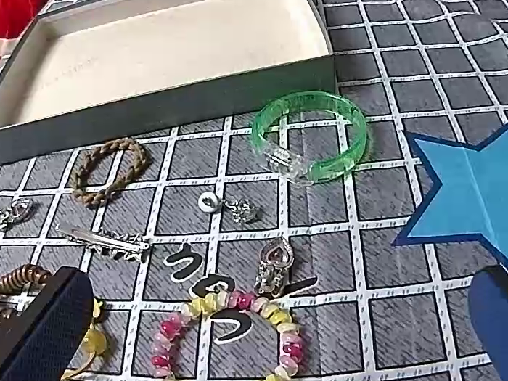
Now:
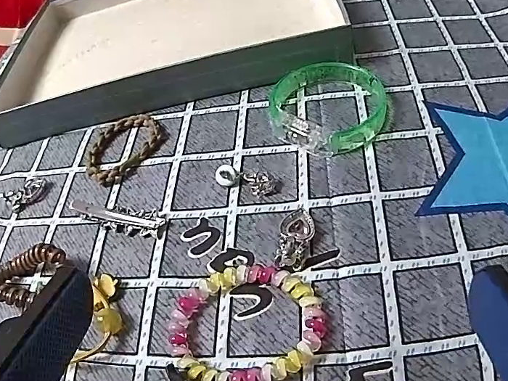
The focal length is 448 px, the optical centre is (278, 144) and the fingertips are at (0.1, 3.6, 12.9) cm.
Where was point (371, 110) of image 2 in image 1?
[351, 140]
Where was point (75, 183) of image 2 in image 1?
[62, 204]
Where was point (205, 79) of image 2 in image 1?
[189, 104]
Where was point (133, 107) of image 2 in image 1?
[118, 130]
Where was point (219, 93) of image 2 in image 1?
[203, 118]
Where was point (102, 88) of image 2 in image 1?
[88, 111]
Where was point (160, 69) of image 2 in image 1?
[145, 94]
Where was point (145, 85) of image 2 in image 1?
[131, 110]
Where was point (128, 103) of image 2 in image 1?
[113, 126]
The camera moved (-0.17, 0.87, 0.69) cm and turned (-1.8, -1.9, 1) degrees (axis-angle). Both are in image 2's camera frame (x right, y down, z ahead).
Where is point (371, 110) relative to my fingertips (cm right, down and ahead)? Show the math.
In image 1: (351, 140)
Lens distortion: small
Without the rotation = (351, 140) rotated by (1.8, 1.9, -1) degrees = (366, 124)
Shift in y = 124 − 110 = 14 px
Pixels from centre = 124 − 144 = -20 px
Depth = (focal length × move down − pixels from centre × move ahead) / shift = (448 × 0.87 − (-20) × 0.69) / 14 = (389.76 − (-13.8)) / 14 = 403.56 / 14 = 28.8 cm
Right of the camera = (x − centre x) × depth / focal length = (371 − 278) × 28.8 / 448 = 6.0 cm
Down from the camera = (y − centre y) × depth / focal length = (110 − 144) × 28.8 / 448 = -2.2 cm
Offset = (right, down, depth) − fingertips = (6.0, -2.2, 28.8) − (0.1, 3.6, 12.9) = (5.9, -5.8, 15.9) cm
If I closed now, would that point be between the fingertips? no
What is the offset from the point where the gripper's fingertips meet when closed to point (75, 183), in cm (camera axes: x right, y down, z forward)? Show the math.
In image 1: (62, 204)
Lens distortion: too large to triangulate
Depth by eye ≈ 27.8 cm
Right of the camera ≈ -13.6 cm
Down from the camera ≈ 2.6 cm
Offset = (right, down, depth) − fingertips = (-13.6, 2.6, 27.8) − (0.1, 3.6, 12.9) = (-13.7, -1.0, 14.9) cm
If I closed now, would that point be between the fingertips? no
